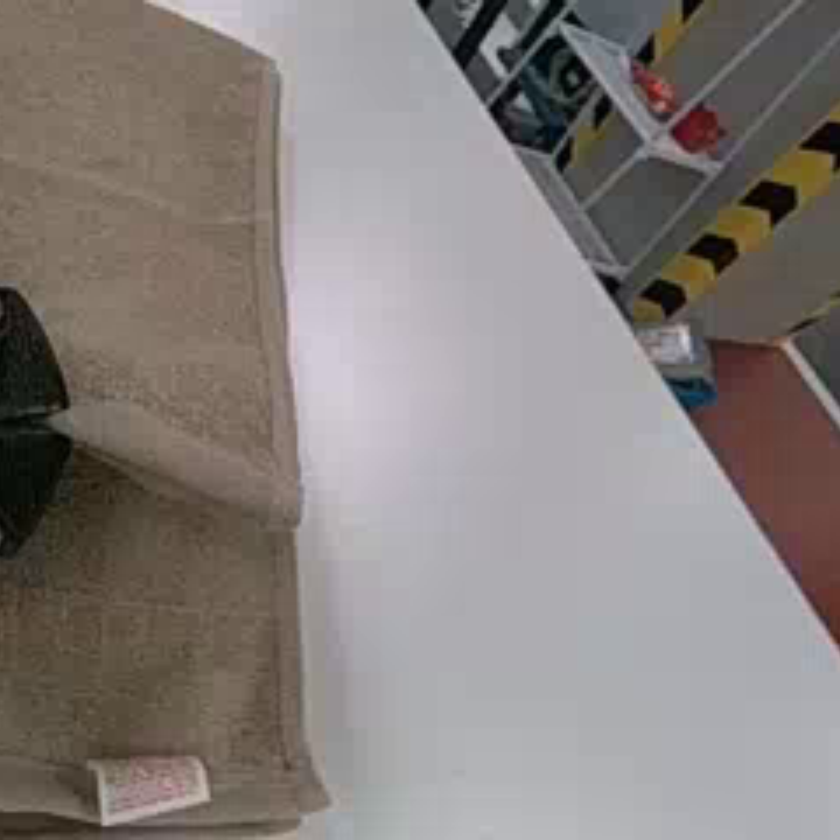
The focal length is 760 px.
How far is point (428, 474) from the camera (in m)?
0.379
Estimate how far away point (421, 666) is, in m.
0.310
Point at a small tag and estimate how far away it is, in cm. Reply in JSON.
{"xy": [145, 785], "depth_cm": 21.1}
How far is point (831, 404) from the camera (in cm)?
281.3
